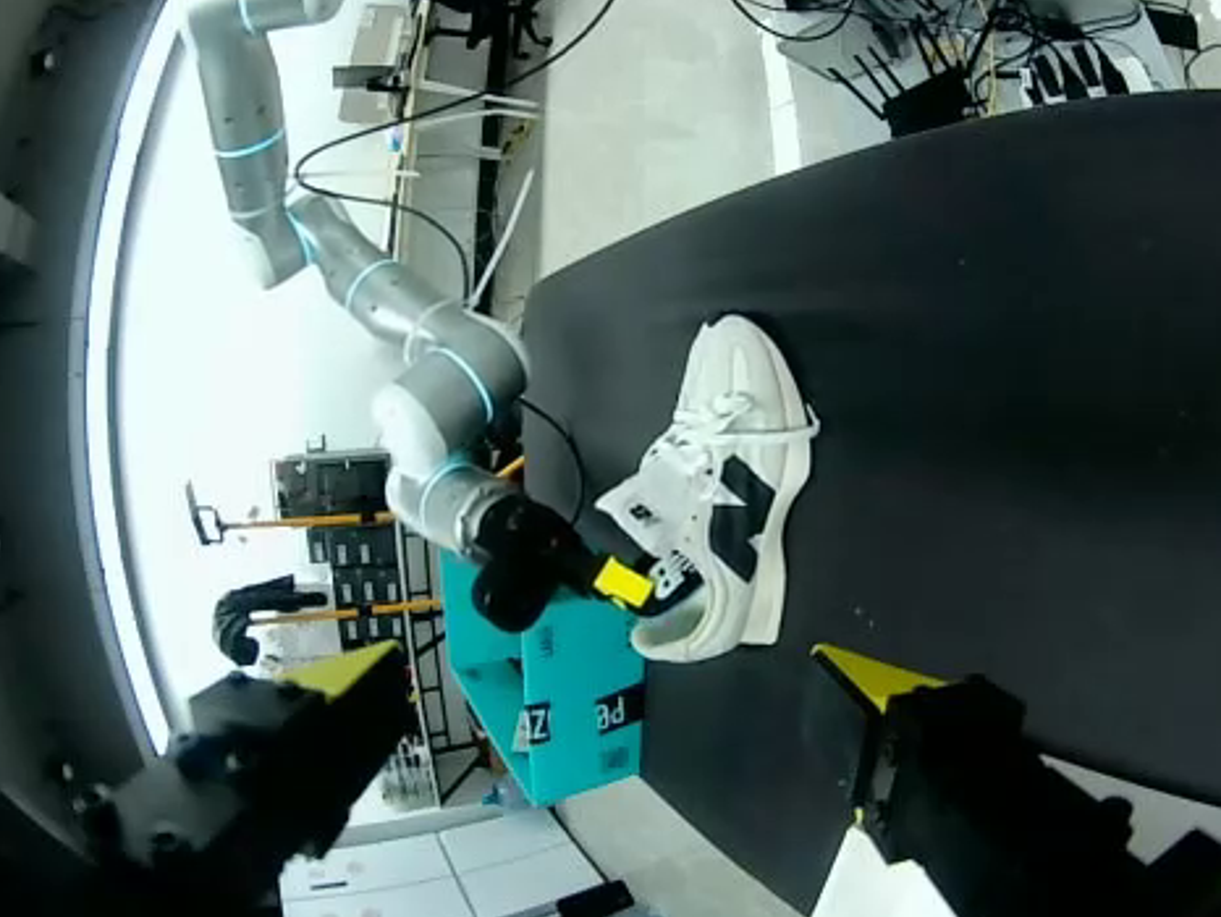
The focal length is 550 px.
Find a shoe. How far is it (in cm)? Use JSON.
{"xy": [711, 488], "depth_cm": 41.9}
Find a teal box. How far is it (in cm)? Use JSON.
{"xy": [554, 690], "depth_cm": 58.7}
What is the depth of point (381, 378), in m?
3.09
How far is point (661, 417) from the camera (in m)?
0.59
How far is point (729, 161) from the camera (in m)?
1.48
